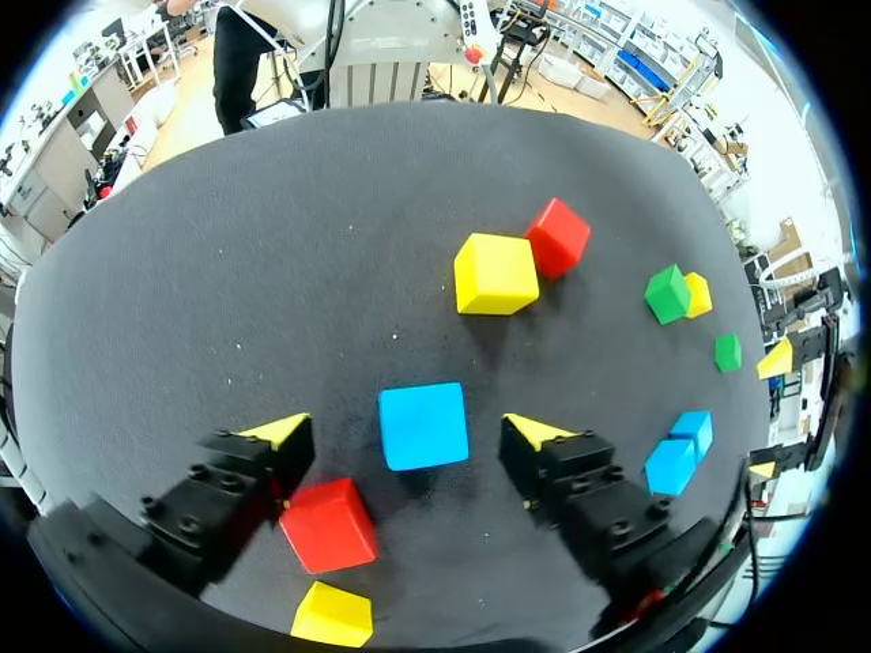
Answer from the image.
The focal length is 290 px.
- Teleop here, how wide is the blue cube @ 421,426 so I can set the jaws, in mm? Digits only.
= 30
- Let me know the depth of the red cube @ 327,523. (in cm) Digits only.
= 7.9
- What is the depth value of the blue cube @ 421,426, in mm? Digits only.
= 94
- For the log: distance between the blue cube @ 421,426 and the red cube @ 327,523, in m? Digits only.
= 0.051
